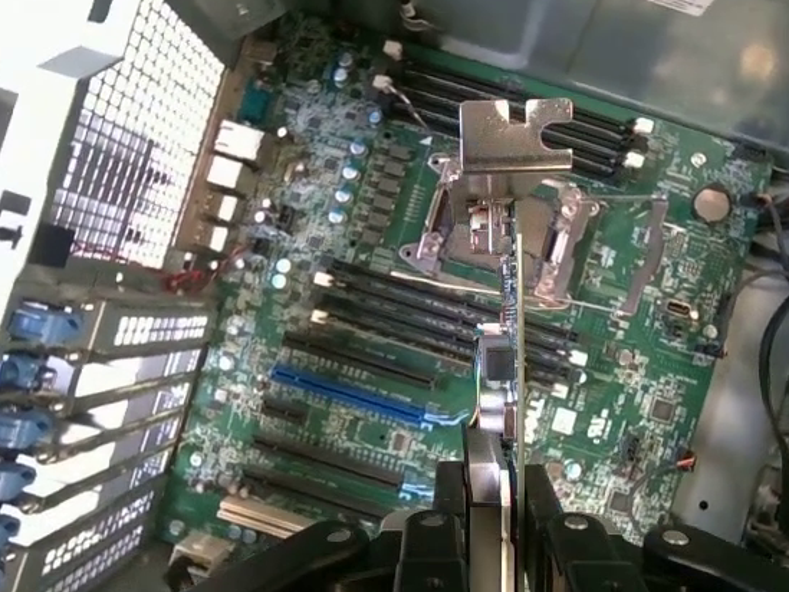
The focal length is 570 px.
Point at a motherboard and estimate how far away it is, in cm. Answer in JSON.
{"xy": [337, 392], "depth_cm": 31.8}
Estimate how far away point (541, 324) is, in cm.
32.1
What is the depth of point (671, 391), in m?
0.324
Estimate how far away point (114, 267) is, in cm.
25.1
